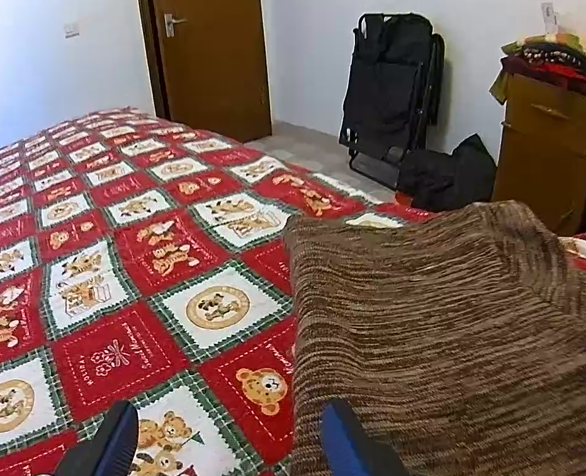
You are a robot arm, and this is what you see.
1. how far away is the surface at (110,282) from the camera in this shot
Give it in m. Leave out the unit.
0.273
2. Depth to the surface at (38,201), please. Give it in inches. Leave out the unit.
16.9
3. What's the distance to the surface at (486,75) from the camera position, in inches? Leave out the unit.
62.7
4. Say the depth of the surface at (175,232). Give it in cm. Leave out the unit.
33.9
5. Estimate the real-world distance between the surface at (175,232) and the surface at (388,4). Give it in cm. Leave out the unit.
205.5
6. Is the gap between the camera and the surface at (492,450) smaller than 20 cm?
Yes
